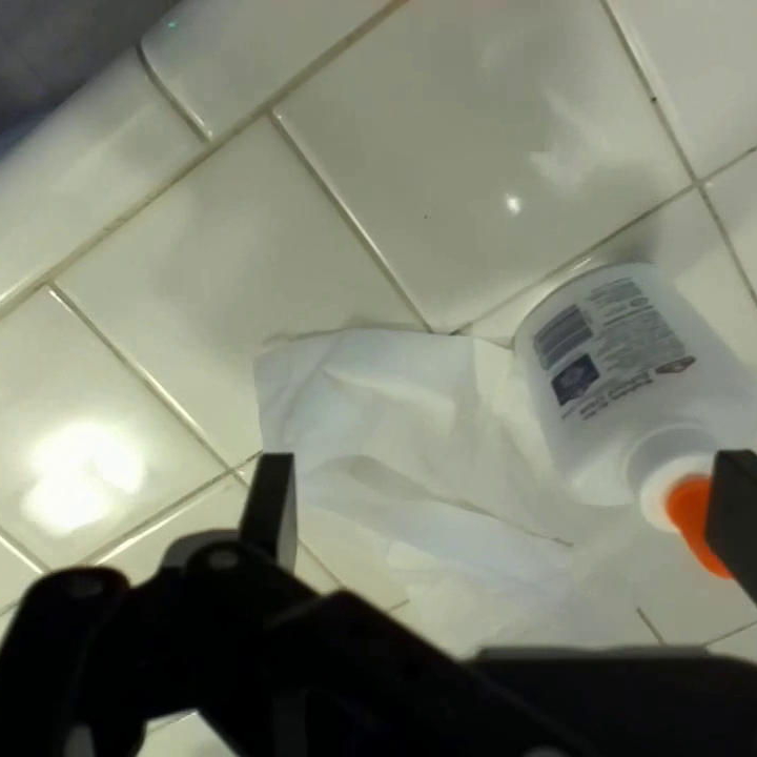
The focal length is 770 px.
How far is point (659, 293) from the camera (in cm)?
27.8
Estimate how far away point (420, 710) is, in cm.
7.9
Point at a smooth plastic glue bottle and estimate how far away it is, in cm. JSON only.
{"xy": [647, 392], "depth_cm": 23.6}
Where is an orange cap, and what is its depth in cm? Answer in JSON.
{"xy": [689, 495], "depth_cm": 21.4}
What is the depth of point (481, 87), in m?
0.271
